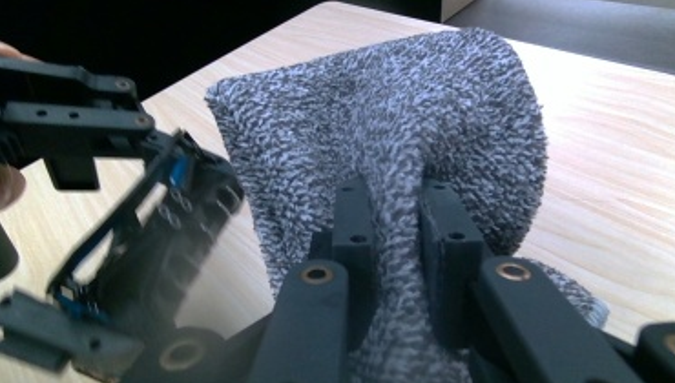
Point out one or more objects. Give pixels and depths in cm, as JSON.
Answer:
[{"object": "grey fuzzy terry cloth", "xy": [398, 113], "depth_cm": 9.9}]

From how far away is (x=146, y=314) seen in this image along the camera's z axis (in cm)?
11.9

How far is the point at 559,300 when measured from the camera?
0.200 feet

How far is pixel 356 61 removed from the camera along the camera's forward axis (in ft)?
0.379

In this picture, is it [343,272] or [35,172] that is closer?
[343,272]

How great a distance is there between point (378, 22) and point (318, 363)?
22.25 inches

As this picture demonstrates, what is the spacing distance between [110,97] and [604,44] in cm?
151.5

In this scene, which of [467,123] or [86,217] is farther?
[86,217]

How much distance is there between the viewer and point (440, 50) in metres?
0.111

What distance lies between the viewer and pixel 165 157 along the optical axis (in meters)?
0.148

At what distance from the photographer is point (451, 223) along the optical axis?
79mm

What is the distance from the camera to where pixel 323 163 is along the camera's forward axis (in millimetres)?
110

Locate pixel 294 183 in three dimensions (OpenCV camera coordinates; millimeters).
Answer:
(-11, -2, 108)

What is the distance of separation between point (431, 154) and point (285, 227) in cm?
4.4

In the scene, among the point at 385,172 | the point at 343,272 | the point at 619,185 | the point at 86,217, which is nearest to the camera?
the point at 343,272

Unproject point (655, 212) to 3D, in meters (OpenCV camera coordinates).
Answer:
(0.219, 0.014, 0.261)

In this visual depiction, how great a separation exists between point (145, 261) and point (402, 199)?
0.080 meters

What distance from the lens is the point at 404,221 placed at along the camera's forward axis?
3.52 inches
